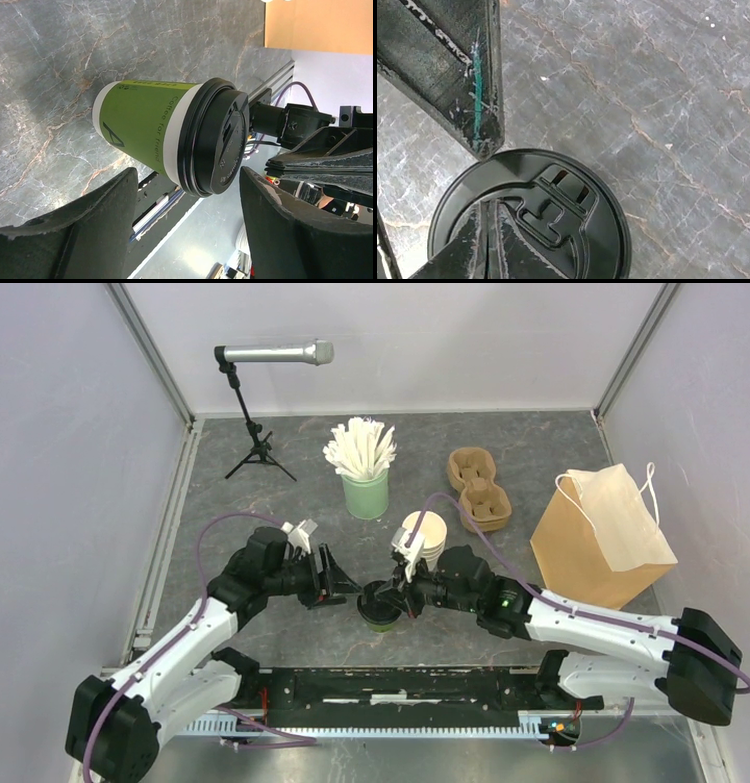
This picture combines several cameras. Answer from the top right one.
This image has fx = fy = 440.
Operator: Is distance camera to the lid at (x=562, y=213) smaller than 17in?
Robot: yes
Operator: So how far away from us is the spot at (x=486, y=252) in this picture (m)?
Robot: Somewhere near 0.097m.
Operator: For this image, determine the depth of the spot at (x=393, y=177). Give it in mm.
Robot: About 324mm.
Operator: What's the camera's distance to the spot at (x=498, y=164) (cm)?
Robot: Depth: 19.0cm.
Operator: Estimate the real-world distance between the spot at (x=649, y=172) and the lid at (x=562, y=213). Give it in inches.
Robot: Straight line: 5.8in.
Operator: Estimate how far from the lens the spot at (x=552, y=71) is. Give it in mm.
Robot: 350mm or so.
